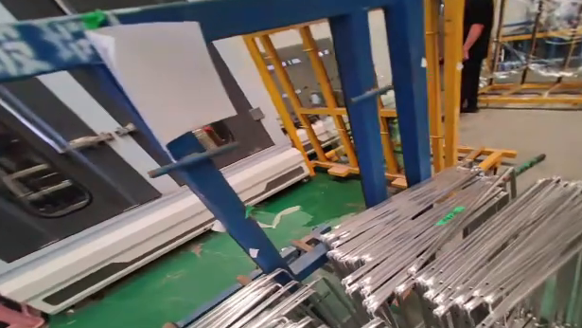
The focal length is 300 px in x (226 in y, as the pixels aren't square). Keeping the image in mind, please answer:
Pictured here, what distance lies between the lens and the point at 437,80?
5.206 feet

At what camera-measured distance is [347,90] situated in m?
0.70

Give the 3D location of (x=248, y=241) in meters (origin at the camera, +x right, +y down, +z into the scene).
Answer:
(-0.091, 0.210, 0.617)

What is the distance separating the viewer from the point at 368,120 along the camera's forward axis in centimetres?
73.1

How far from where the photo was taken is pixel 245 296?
595 mm

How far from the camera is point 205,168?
20.97 inches

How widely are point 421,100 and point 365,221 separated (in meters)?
0.41

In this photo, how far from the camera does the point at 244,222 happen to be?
0.60 m

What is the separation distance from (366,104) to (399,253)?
17.17 inches

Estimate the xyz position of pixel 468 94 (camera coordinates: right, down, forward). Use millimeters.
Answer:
(1750, -899, 3005)

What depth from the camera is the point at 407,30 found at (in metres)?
0.68

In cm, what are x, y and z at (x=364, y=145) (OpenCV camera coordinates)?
(18.2, -5.8, 75.9)

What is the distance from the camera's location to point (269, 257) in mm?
655

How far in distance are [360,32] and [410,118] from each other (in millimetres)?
259

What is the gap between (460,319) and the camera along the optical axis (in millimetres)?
414

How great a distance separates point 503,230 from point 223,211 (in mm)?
579

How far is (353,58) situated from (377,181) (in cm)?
36.7

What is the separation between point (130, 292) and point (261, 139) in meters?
1.72
